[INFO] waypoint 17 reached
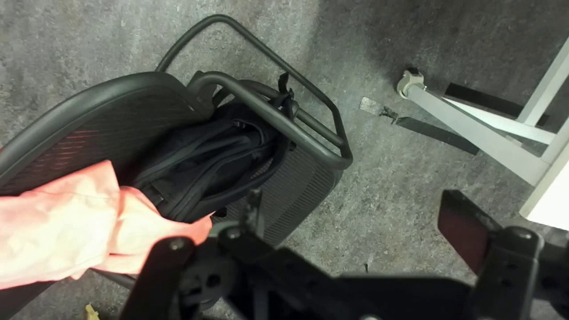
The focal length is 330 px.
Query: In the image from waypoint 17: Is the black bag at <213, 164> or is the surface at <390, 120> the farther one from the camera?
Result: surface at <390, 120>
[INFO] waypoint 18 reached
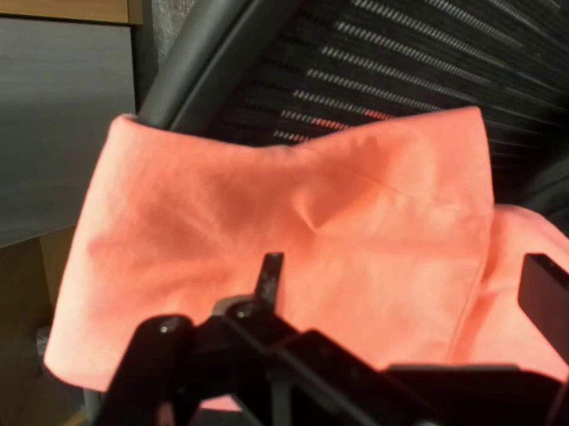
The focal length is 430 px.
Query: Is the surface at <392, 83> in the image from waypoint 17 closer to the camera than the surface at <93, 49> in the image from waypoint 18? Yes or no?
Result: yes
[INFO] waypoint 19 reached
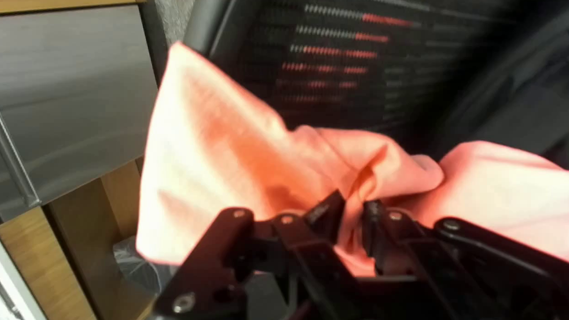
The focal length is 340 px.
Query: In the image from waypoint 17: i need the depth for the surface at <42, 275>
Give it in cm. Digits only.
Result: 43
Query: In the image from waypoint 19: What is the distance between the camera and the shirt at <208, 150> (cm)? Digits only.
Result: 17
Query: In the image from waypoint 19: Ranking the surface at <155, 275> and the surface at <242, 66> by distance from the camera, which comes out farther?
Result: surface at <155, 275>
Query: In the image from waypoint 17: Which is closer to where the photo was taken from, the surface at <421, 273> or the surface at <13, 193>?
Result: surface at <13, 193>
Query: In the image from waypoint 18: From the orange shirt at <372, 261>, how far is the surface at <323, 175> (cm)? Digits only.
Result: 4
